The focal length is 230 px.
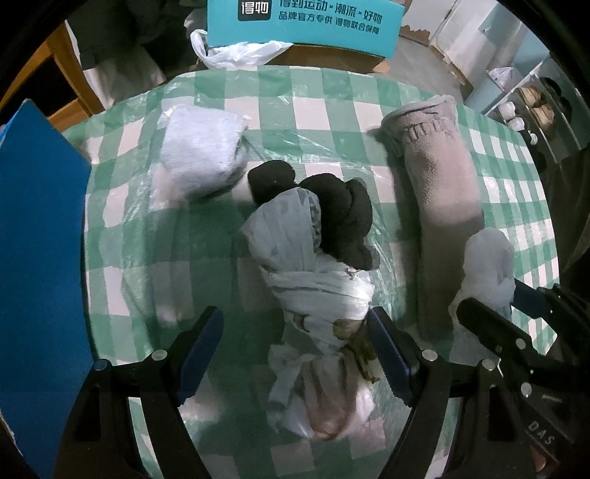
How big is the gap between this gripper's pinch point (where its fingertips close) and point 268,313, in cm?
1.8

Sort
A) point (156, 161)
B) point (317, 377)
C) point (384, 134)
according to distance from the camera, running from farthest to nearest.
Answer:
point (384, 134), point (156, 161), point (317, 377)

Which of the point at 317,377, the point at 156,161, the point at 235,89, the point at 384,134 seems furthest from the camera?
the point at 384,134

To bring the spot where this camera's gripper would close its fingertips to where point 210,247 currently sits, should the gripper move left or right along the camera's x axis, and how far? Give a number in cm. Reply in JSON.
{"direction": "left", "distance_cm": 5.2}

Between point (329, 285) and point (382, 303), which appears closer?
point (329, 285)

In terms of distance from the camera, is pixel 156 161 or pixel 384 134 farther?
pixel 384 134

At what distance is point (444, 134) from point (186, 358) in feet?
0.676

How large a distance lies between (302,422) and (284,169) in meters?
0.145

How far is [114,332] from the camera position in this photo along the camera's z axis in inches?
4.65

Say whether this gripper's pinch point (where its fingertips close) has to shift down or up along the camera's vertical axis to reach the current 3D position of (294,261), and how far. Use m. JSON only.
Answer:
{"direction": "up", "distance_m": 0.028}

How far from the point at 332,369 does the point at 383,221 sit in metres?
0.118

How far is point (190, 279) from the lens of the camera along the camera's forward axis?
0.126 meters

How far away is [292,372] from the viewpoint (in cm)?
11.0

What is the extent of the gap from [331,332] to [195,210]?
10.9 centimetres

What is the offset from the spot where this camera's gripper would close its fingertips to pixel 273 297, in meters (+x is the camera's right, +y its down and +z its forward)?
(-0.013, -0.004, 0.010)

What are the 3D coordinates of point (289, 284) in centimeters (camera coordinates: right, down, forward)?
(-0.2, 1.9, 11.5)

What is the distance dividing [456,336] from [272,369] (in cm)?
11.9

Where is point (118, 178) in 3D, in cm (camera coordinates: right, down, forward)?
(-14.6, -5.8, 13.9)

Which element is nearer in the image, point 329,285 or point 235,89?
point 329,285

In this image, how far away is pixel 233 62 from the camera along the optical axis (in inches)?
10.25

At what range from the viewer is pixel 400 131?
148mm

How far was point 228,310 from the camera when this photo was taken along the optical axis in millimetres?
131

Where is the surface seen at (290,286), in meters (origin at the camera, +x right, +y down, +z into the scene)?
(-0.002, 0.019, 0.115)

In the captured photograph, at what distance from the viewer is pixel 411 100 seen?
18.4 centimetres

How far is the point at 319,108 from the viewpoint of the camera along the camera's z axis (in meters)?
0.171

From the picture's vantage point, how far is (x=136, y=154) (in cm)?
14.0

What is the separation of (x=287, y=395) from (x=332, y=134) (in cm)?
19.3
